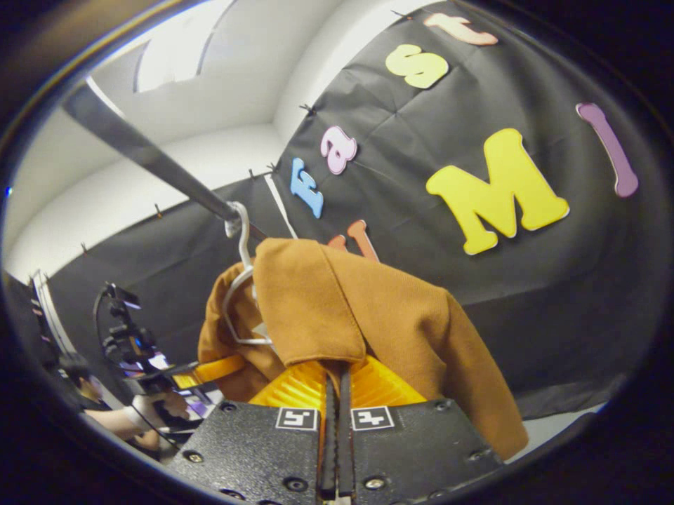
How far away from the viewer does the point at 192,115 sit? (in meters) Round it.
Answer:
1.46 m
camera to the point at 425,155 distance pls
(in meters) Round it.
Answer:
0.60 m
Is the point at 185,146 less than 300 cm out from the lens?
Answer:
Yes
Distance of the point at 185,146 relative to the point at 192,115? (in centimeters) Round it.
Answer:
42 cm
